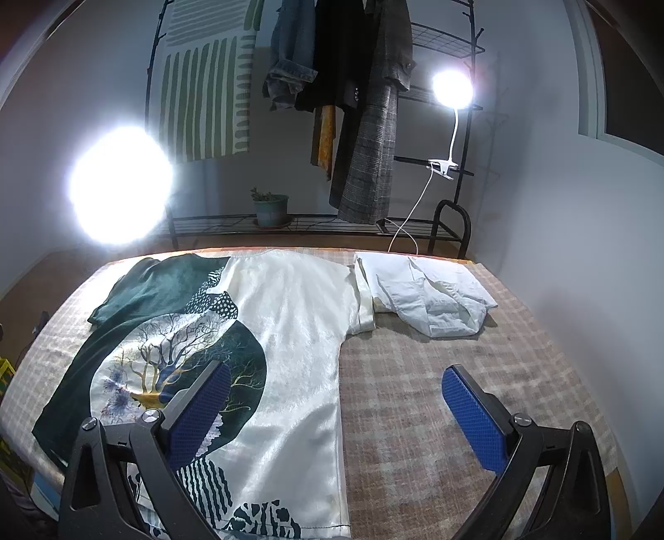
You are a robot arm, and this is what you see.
Input: Could you check if pixel (275, 211) is closer to the camera than 0.6m?
1: Yes 2: No
Output: 2
Input: What is the depth separation between pixel (463, 348) and pixel (391, 224), the farther of the two?
1: 0.41m 2: 0.57m 3: 1.13m 4: 0.80m
Output: 4
Input: How much is the distance from pixel (190, 151) to pixel (440, 84)?
1: 0.98m 2: 0.26m 3: 0.63m 4: 0.41m
Output: 1
Input: Estimate the true distance between pixel (391, 224) and pixel (275, 211).
1: 0.18m 2: 0.26m 3: 0.54m 4: 0.37m
Output: 3
Input: Camera distance of pixel (440, 84)?
1: 0.38m 2: 0.56m
Output: 2
Input: How far is pixel (345, 208) from pixel (463, 348)?
1: 0.63m 2: 1.34m 3: 2.87m 4: 0.29m
Output: 1
Input: Of pixel (517, 203) and pixel (190, 151), which one is farther from the camera?
1: pixel (517, 203) 2: pixel (190, 151)
Output: 1
Input: Is distance camera to pixel (345, 208) smaller than 0.47m?
1: No 2: Yes
Output: 1
